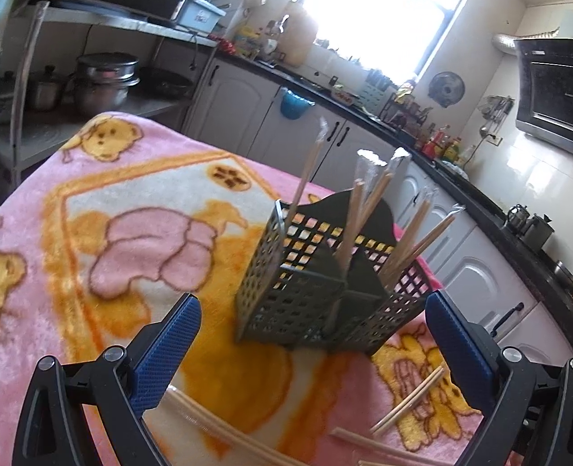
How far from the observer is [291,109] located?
1.35 metres

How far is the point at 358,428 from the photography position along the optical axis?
8.55 inches

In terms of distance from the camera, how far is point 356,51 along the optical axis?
5.661ft

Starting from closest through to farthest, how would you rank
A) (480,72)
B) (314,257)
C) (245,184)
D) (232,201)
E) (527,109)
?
(314,257)
(232,201)
(245,184)
(527,109)
(480,72)

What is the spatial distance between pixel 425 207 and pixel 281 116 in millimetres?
1312

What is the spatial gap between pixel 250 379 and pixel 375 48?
2236 millimetres

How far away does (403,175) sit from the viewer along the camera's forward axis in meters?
1.44

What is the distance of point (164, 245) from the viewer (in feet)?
0.99

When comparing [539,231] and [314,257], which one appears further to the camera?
[539,231]

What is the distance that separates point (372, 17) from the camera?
1.57 m

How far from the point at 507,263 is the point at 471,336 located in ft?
2.56

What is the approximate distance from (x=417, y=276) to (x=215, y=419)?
0.820 feet

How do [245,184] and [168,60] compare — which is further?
[168,60]

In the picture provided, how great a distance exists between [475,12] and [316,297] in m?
2.60

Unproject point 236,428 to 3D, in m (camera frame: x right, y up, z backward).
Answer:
(-0.043, -0.157, -0.180)

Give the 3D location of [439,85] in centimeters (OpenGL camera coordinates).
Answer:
(115.0, 112.3, -165.8)

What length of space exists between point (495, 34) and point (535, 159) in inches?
52.08

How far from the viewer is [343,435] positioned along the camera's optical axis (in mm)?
204

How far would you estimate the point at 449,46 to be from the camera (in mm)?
1511

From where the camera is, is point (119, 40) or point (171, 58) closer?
point (119, 40)

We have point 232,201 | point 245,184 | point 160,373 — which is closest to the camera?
point 160,373

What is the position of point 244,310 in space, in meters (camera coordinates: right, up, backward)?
(-0.040, -0.074, -0.255)

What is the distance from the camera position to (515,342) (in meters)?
0.48
